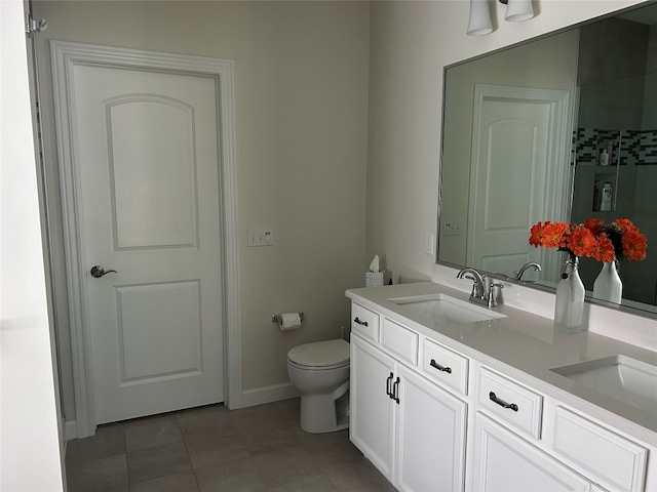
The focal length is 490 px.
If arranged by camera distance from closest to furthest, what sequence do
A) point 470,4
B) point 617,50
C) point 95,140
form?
point 617,50, point 470,4, point 95,140

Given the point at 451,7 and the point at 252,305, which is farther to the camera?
the point at 252,305

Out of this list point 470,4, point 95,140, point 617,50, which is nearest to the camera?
point 617,50

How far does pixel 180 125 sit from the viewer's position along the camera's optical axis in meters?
2.85

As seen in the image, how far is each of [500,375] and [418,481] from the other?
2.45 feet

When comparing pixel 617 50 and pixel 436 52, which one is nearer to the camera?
pixel 617 50

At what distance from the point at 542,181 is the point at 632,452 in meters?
1.19

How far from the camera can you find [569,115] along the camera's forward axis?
1907 mm

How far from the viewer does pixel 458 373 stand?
1.75 metres

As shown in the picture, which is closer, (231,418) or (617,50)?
(617,50)

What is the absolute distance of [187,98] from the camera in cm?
285

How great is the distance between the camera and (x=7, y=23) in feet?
4.37

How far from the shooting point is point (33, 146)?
140 centimetres

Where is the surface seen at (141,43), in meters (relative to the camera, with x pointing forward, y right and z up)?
(2.66, -1.02, 1.10)

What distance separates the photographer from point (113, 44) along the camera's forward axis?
8.52ft

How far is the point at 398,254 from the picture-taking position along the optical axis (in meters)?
3.01

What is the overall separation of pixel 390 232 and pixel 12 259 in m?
2.13

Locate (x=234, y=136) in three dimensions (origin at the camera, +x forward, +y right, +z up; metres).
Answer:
(2.90, -0.56, 0.65)

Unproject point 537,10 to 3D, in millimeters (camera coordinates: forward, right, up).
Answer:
(1991, 850, 959)

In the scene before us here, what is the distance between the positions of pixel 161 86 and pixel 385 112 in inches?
52.8

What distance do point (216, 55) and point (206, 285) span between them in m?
1.36

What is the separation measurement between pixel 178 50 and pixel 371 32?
1.24 m

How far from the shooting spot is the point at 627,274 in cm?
171
